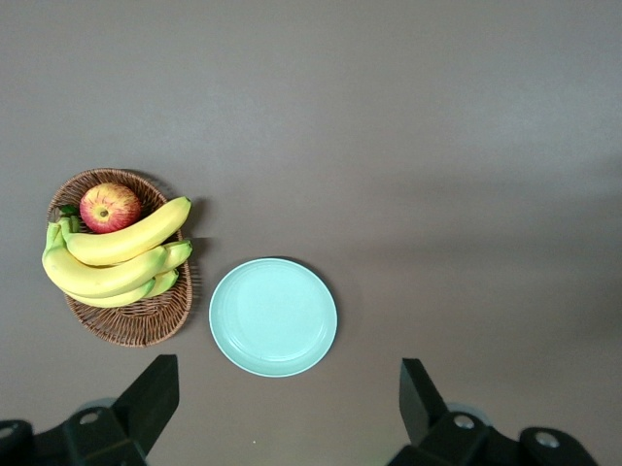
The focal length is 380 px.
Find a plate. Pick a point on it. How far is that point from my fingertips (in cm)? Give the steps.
Where the fingertips would meet: pixel (290, 379), depth ≈ 16.4 cm
Plate: pixel (273, 317), depth ≈ 60.2 cm
Forward = object depth − fingertip depth = 60.2 − 16.4 = 43.8 cm
Right of the fingertips ≈ -5.4 cm
Down from the fingertips ≈ 6.7 cm
Distance = √(forward² + right² + down²) = √(43.8² + (-5.4)² + 6.7²) = 44.6 cm
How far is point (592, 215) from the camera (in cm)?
55.0
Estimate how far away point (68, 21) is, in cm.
52.4
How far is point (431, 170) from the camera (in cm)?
54.6
